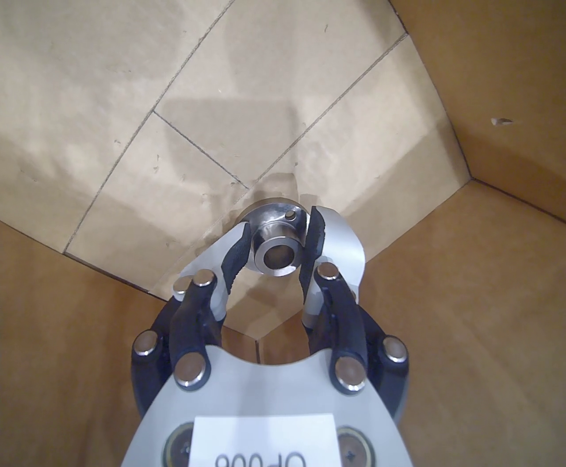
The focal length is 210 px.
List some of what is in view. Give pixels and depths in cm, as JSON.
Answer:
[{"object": "metal flanged bushing", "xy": [275, 249], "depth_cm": 12.2}]

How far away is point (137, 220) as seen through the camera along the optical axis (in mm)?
121

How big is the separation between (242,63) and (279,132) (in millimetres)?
33

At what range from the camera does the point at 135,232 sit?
12.5 centimetres

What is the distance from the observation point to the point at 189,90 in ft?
0.30

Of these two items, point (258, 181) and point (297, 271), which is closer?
point (258, 181)

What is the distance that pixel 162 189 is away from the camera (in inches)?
4.47

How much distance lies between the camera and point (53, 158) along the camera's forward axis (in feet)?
0.32

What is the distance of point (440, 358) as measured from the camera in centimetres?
10.1

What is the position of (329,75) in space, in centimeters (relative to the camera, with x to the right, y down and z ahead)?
(2.6, -7.0, 9.5)

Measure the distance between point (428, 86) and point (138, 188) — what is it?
0.531 ft

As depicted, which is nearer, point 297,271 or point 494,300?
point 494,300

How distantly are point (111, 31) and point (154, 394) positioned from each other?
0.428ft

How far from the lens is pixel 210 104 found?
96 millimetres

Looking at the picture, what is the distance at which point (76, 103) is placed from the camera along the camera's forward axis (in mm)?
88

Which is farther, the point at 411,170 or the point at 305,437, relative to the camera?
the point at 411,170

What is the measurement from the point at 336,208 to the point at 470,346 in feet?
0.33

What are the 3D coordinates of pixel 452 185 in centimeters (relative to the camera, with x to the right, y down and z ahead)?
(12.2, -2.7, 13.6)
